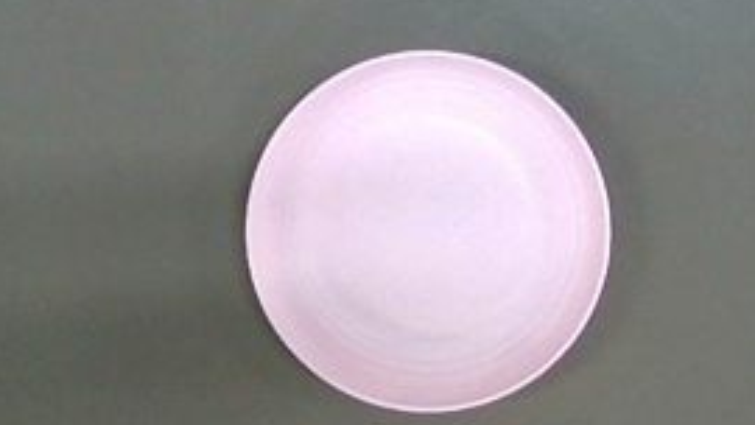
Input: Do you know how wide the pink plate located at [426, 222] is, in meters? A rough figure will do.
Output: 0.20 meters
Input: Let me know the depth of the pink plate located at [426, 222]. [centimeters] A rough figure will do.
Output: 60 centimeters
